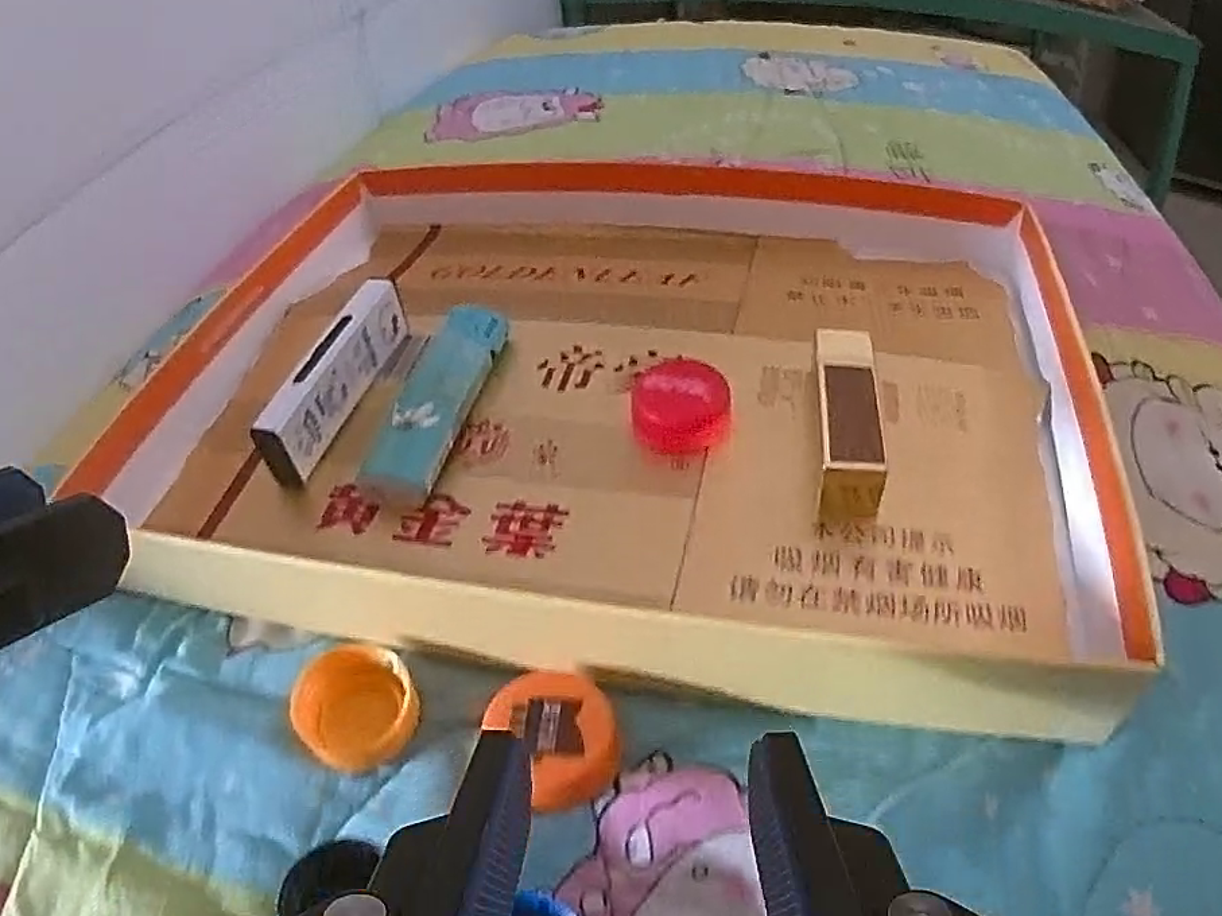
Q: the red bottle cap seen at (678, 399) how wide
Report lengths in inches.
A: 1.1 in
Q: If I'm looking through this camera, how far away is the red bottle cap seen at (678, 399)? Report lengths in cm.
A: 24.1 cm
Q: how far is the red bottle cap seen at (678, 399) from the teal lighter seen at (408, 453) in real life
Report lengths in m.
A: 0.080 m
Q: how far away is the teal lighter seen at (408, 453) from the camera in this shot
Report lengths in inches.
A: 9.3 in
